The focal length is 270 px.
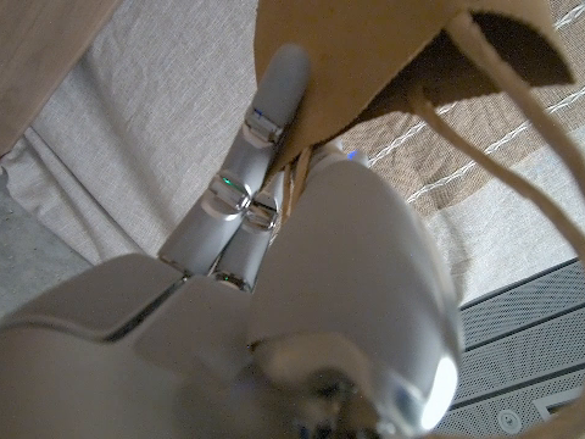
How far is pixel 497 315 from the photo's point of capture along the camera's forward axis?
3.740 feet

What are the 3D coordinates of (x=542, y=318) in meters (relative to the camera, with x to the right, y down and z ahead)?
(1.044, 0.382, 1.035)

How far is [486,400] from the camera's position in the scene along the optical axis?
996mm

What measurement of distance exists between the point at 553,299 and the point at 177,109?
58.66 inches

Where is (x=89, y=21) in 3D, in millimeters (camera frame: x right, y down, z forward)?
(-273, -248, 401)

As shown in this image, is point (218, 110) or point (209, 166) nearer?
point (218, 110)

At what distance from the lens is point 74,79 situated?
1.609 ft

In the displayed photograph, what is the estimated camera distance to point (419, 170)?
483 mm

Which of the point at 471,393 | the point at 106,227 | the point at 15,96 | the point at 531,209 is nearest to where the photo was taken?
the point at 15,96

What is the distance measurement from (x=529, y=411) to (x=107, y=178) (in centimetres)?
146.4

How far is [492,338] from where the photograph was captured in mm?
1107

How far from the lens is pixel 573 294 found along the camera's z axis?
1014mm

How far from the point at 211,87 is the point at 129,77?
12.9cm

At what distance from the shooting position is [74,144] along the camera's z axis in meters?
0.54

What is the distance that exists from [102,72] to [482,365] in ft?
4.88

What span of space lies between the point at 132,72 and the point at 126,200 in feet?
0.78

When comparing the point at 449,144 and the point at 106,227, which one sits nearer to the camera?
the point at 449,144

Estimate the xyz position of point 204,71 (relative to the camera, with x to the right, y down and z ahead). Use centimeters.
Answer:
(-13.7, -21.6, 44.9)

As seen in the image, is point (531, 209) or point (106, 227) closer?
point (531, 209)

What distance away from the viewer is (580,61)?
0.38 m

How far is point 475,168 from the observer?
0.46 meters

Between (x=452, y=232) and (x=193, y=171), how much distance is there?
0.53 metres

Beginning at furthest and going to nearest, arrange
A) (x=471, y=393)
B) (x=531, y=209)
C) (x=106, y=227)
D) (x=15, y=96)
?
(x=471, y=393)
(x=106, y=227)
(x=531, y=209)
(x=15, y=96)
